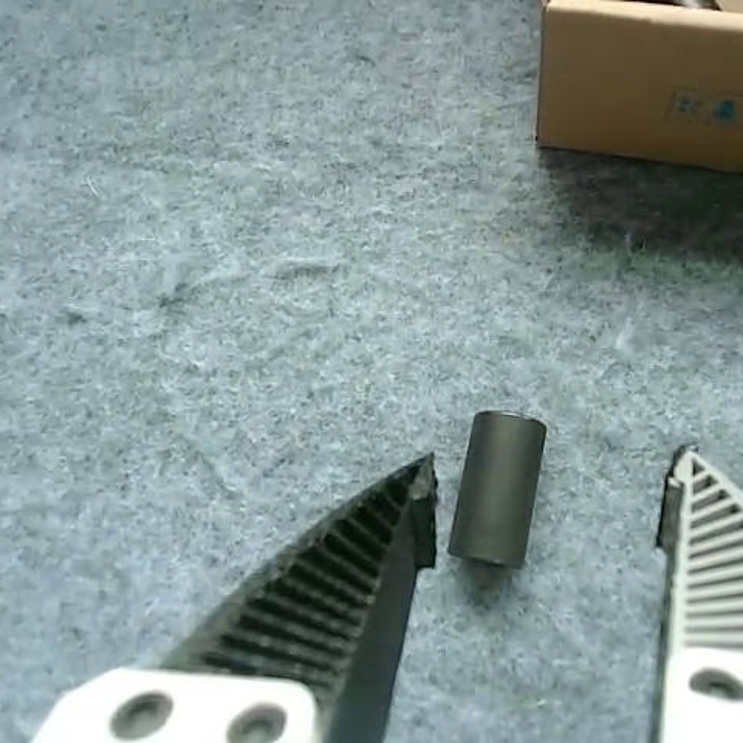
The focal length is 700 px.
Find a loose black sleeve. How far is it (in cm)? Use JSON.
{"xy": [494, 488], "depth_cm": 15.7}
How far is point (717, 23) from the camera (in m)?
0.146
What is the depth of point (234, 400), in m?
0.182
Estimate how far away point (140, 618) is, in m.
0.167
